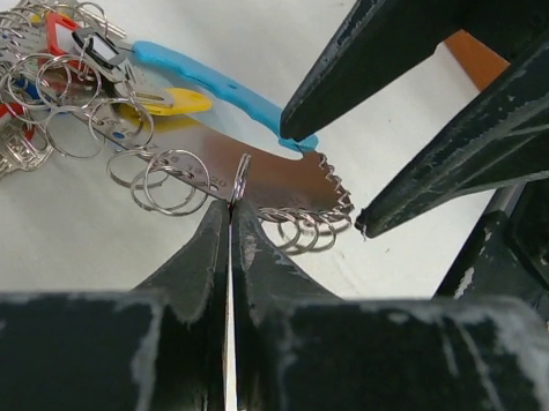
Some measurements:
Would shoving the blue plastic handle leftward bring it closer to the middle of the picture?
(1) yes (2) no

2

If a marble started at the blue plastic handle and rolled straight toward the right edge of the photo, would it cross the photo's centre line?
(1) no (2) yes

2

